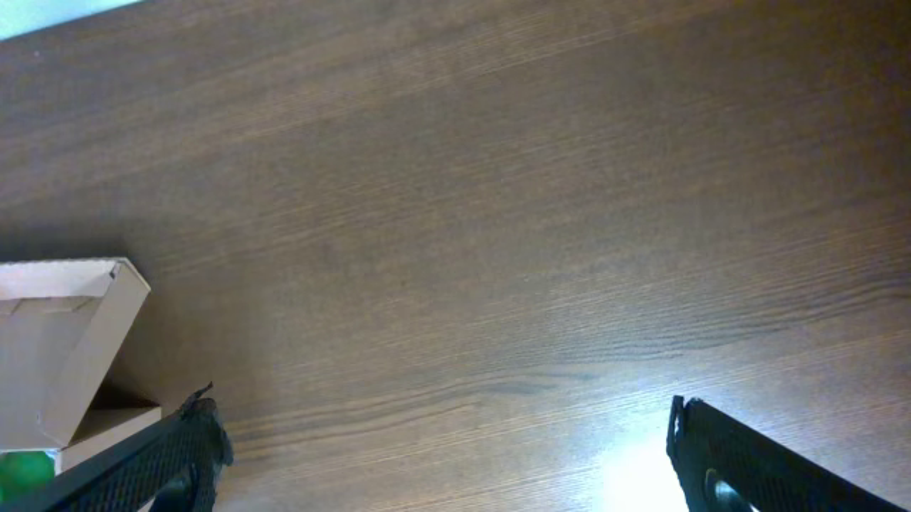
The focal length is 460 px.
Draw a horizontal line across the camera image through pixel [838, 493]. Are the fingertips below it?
no
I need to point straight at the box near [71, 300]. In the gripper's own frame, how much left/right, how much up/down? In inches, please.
12.9 left, 5.0 down
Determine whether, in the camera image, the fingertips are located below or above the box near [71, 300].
below
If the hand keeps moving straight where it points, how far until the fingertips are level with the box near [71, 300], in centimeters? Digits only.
26.6
